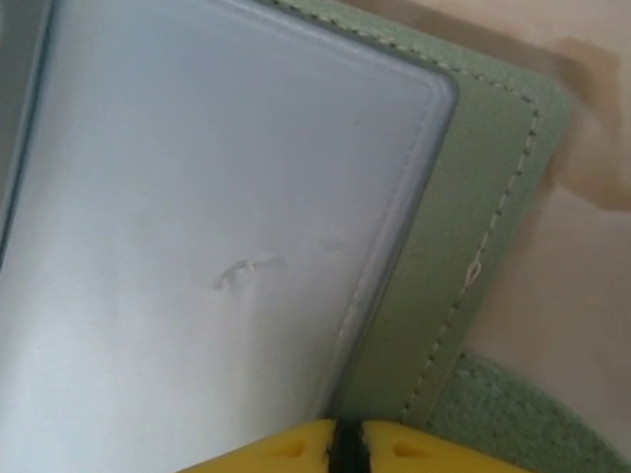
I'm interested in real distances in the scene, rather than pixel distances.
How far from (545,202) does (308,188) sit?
0.114 feet

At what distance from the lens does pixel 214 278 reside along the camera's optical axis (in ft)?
0.297

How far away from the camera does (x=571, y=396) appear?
0.281 ft

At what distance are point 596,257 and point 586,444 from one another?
29 millimetres

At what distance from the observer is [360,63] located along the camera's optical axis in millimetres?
81

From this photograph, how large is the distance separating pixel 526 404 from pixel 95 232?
73mm

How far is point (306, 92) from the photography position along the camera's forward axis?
83mm

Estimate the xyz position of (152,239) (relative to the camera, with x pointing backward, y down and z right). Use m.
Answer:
(-0.092, 0.000, -0.025)

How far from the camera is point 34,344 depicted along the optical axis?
10.0cm

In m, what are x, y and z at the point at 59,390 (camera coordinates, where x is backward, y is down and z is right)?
(-0.101, 0.026, -0.044)

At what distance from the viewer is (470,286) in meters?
0.085

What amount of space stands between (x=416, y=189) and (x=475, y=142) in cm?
1.1

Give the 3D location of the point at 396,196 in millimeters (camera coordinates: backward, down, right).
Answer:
(-83, -6, 12)

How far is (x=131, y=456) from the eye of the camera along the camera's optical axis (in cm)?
10.0

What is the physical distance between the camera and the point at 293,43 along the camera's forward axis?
0.270 ft

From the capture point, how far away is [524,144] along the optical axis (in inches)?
3.17

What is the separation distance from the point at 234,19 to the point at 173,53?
0.035 feet
